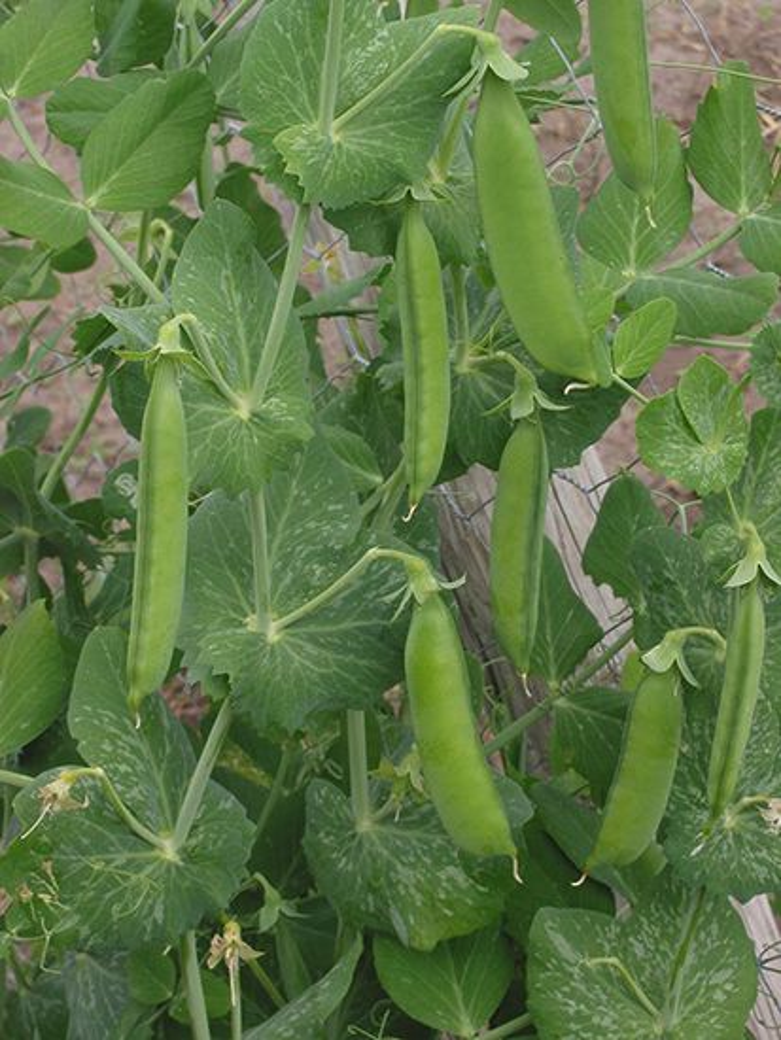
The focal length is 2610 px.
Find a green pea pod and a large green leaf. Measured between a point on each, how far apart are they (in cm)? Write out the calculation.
Green pea pod: at (157, 536), depth ~ 59.0 cm
Large green leaf: at (239, 356), depth ~ 65.3 cm
Difference across the image ~ 4.7 cm
Depth difference = 65.3 - 59.0 = 6.3 cm
Distance = sqrt(difference across the image**2 + depth difference**2) = sqrt(4.7**2 + 6.3**2) = 7.9 cm
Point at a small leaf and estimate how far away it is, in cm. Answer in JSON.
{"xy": [730, 144], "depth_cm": 70.9}
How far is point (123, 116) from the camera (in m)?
0.69
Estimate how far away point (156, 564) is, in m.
0.59
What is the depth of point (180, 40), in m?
0.78
